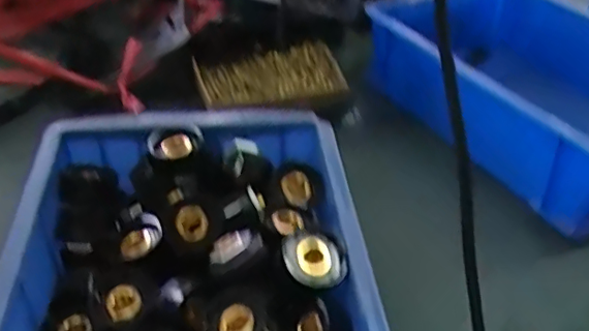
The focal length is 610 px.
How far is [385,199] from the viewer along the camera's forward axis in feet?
2.119

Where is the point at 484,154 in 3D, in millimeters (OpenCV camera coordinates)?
(153, -9, 492)

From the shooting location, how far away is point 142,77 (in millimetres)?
559

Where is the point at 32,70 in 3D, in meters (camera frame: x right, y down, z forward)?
(-0.280, -0.101, 0.650)

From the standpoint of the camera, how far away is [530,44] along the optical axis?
2.346 ft

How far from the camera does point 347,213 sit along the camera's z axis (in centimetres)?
37.6

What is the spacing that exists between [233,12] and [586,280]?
1.341 feet

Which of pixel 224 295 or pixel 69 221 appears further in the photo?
pixel 69 221

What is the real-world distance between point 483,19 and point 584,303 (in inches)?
14.68

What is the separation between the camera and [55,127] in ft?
1.404

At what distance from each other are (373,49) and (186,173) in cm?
27.5

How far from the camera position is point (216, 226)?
0.408 meters

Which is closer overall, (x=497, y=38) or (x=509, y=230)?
(x=509, y=230)

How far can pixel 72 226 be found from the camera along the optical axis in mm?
403

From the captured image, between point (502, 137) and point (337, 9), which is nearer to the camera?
point (502, 137)

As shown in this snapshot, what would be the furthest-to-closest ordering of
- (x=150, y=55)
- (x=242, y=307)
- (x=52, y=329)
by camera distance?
(x=150, y=55), (x=52, y=329), (x=242, y=307)

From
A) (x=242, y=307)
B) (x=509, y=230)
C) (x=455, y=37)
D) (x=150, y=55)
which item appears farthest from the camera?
(x=455, y=37)

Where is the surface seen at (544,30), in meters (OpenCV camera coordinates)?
(0.291, -0.157, 0.710)

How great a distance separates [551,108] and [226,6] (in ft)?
1.344

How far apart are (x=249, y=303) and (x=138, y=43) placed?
305 mm

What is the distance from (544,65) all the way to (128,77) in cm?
48.1

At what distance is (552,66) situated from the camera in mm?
722

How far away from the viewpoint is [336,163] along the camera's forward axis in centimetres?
40.2
